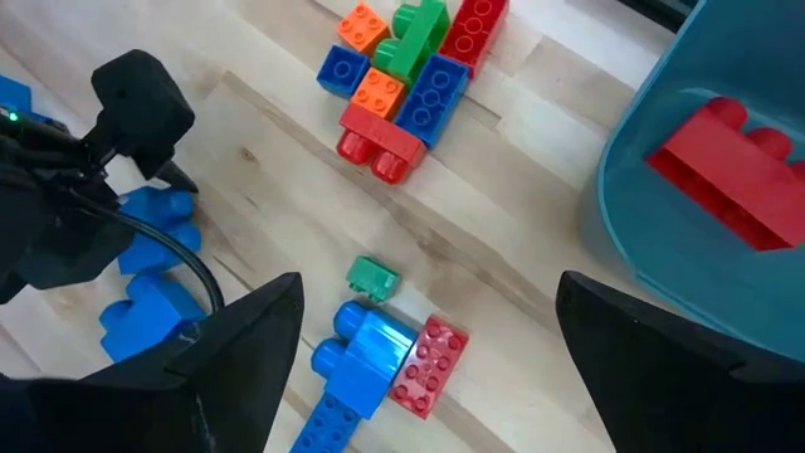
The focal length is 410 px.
The remaining forward travel before the fingers are even with the blue block at (429, 107) is 0.22 metres.
Measured at the fingertips, my distance to the chunky red block at (725, 165) is 0.25 metres.
In the gripper frame, the vertical correction needed to align with the blue block at (429, 107) is 0.03 metres up.
